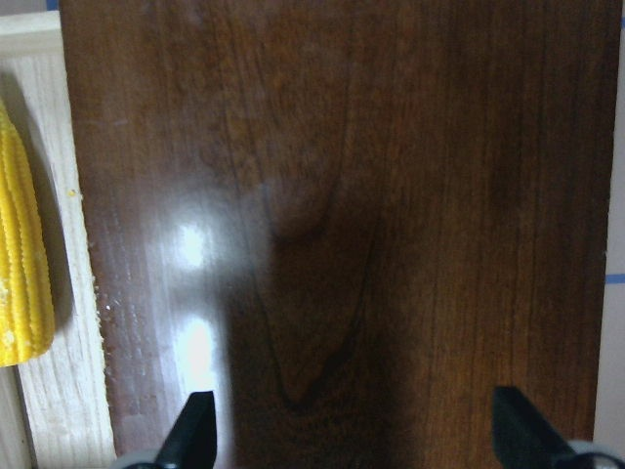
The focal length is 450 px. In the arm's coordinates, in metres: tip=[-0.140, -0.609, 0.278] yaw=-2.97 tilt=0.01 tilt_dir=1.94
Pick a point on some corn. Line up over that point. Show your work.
Corn: pixel (26, 313)
Going straight down, the gripper lands at: (339, 329)
Gap right in the picture ≈ -0.197 m
Gap up in the picture ≈ -0.003 m
Picture right, in the arm's axes = (cos(yaw), sin(yaw)) = (cos(-2.97), sin(-2.97)) = (-0.985, -0.171)
Picture up, in the arm's axes = (-sin(yaw), cos(yaw)) = (0.171, -0.985)
Move = gap right · picture right + gap up · picture up = -0.197 · (-0.985, -0.171) + (-0.003) · (0.171, -0.985) = (0.194, 0.037) m
Target = tip + move = (-0.140, -0.609) + (0.194, 0.037) = (0.054, -0.572) m
Distance to move = √(0.194² + 0.037²) = 0.197 m
Lined up before moving (within 0.02 m)? 0.197 ≥ 0.02, so no
